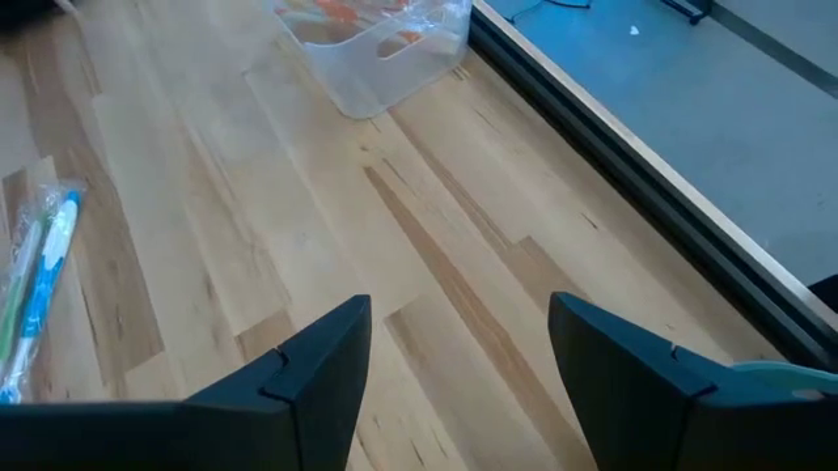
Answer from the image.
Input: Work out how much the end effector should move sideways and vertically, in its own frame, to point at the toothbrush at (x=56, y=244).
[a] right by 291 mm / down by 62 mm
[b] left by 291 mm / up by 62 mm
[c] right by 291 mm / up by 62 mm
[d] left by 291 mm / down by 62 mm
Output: d
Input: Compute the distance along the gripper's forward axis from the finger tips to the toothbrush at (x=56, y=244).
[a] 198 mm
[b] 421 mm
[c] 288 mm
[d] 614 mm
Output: a
